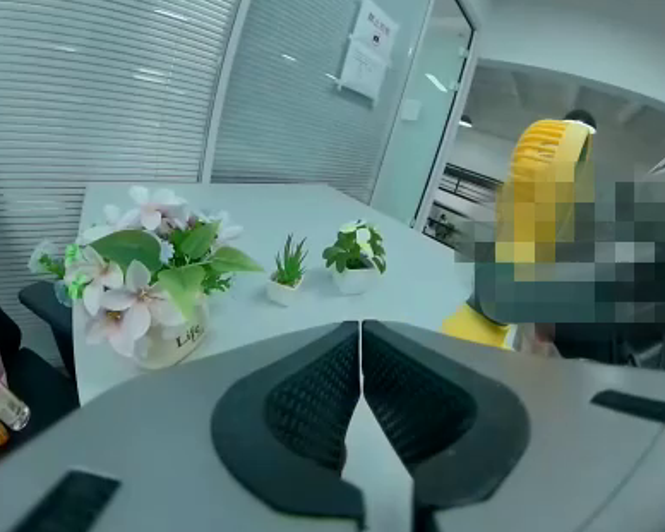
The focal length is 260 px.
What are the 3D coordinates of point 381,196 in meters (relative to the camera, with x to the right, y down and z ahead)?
(0.346, -0.488, 1.770)

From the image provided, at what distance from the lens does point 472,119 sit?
137.89 inches

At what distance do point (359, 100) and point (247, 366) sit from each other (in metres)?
1.364

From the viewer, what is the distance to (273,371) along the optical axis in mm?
78

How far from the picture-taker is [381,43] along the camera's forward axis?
3.221 feet

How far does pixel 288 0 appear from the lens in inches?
24.56

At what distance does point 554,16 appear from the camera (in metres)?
1.104

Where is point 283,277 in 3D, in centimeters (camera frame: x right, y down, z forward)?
(-7.9, 1.9, 43.0)

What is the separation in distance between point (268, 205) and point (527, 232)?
80.5 cm

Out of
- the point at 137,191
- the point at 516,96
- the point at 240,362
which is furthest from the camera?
the point at 516,96

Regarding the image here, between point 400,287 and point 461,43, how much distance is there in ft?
7.660

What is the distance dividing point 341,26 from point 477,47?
1.772 meters

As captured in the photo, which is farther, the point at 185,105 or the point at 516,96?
the point at 516,96

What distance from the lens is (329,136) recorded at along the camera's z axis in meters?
1.140

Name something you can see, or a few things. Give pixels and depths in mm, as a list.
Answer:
- fan (544,175): 102 mm

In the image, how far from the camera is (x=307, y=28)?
29.01 inches

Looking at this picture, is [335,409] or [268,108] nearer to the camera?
[335,409]

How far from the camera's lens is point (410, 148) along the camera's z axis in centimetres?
177.2
